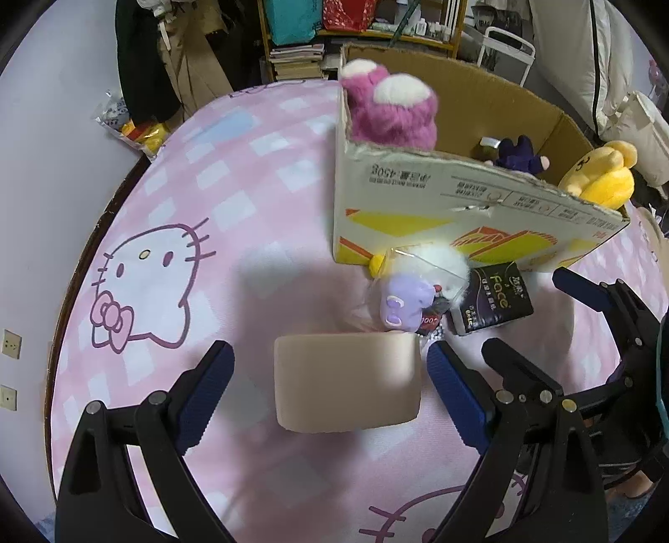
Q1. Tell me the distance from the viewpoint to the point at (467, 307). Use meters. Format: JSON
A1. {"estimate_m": 0.158}

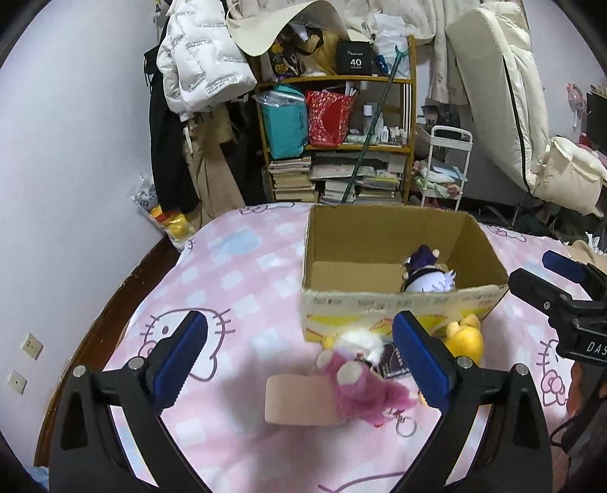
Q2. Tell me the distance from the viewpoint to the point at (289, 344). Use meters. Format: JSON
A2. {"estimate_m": 0.274}

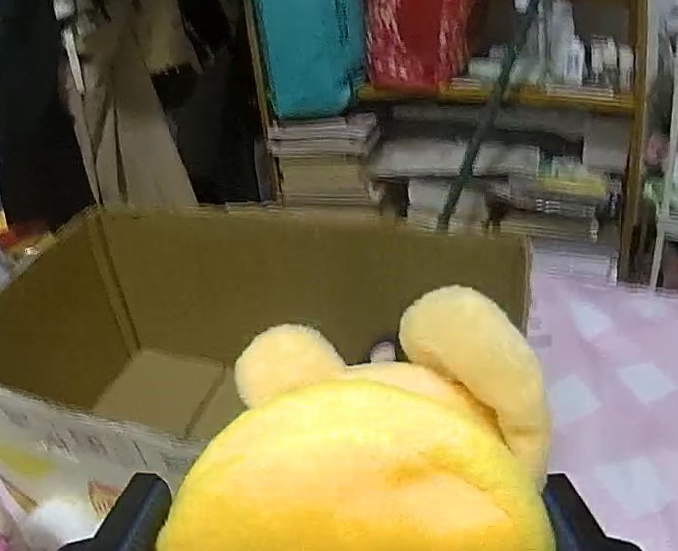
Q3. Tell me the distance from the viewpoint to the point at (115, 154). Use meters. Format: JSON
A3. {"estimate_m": 1.134}

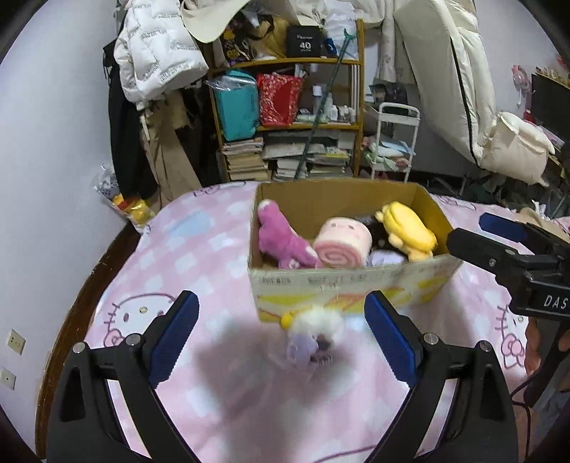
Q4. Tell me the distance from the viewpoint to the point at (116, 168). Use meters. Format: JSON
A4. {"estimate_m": 0.749}

